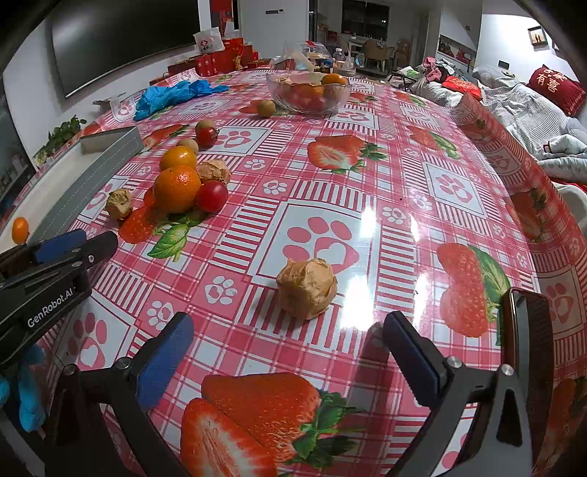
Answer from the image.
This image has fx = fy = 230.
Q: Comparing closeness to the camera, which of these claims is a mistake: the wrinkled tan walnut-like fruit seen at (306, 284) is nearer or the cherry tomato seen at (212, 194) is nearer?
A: The cherry tomato is nearer
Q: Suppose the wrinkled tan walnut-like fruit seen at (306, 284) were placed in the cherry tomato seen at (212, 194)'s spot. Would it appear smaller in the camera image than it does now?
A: Yes
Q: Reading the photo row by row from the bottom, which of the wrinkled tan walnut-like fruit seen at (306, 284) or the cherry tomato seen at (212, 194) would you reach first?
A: The wrinkled tan walnut-like fruit
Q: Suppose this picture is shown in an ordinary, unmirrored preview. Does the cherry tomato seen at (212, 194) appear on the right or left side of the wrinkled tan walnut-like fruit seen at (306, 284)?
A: Left
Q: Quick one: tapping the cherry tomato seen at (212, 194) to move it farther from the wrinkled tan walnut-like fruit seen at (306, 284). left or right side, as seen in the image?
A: Right
